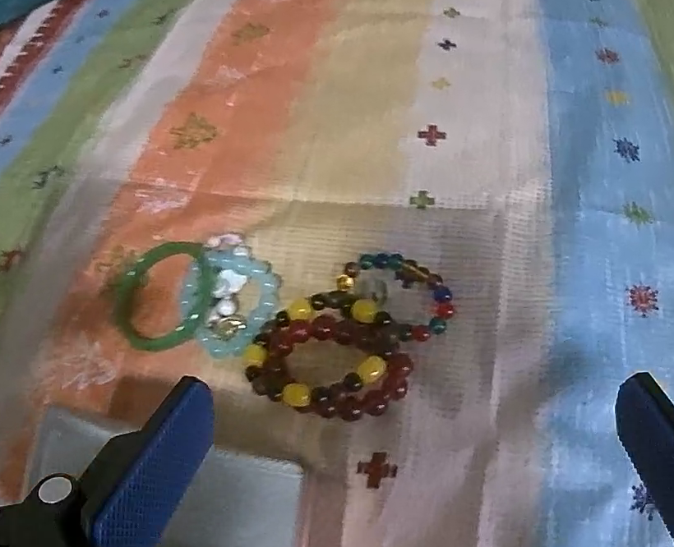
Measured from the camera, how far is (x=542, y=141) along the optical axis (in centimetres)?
32.5

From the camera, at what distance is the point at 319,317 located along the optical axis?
0.286 meters

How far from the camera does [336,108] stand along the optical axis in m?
0.378

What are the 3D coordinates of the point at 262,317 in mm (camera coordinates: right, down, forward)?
(-44, 26, 296)

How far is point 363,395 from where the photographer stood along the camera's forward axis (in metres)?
0.260

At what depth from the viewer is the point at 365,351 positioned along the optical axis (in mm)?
274

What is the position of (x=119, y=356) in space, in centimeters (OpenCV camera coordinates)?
(-13.8, 5.2, 29.5)

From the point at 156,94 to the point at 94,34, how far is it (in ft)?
0.734

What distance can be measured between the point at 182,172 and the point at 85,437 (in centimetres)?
21.2

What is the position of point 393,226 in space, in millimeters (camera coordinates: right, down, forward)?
(35, -29, 312)

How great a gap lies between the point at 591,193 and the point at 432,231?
109mm

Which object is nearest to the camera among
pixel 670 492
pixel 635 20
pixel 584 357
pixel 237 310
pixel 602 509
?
pixel 670 492

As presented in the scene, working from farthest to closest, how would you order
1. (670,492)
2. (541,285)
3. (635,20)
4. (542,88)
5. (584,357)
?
(635,20) → (542,88) → (541,285) → (584,357) → (670,492)

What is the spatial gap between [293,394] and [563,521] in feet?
0.483

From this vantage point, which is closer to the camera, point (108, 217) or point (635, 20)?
point (108, 217)

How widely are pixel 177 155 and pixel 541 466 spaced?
334 mm

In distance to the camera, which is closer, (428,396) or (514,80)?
(428,396)

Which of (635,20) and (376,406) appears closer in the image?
(376,406)

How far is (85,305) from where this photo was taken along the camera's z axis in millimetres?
318

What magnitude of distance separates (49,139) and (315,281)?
0.336m

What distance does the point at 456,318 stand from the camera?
273mm

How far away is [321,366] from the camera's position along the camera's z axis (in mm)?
275

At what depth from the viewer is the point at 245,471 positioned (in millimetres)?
184
